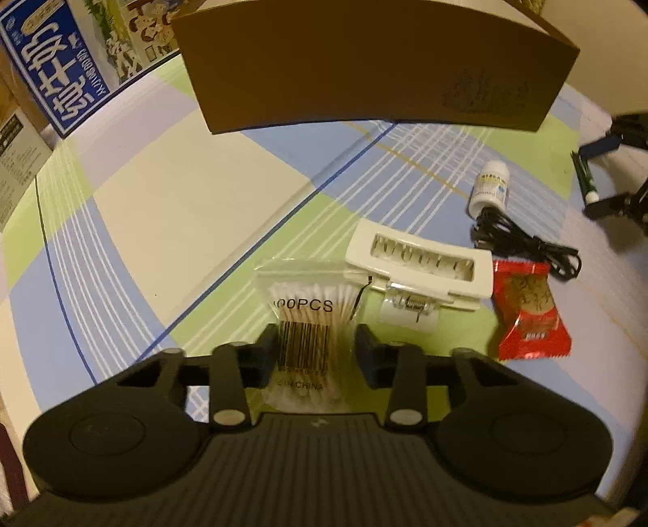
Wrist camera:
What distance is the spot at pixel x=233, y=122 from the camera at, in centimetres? approx. 24.1 centimetres
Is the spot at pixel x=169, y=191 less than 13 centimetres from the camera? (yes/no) no
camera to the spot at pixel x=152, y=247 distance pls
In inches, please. approx. 7.9 inches
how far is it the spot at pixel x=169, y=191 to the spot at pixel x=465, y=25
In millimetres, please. approx. 269 millimetres
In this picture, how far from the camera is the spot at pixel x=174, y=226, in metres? approx. 0.209 metres
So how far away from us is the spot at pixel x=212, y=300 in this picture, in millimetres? approx. 184 millimetres
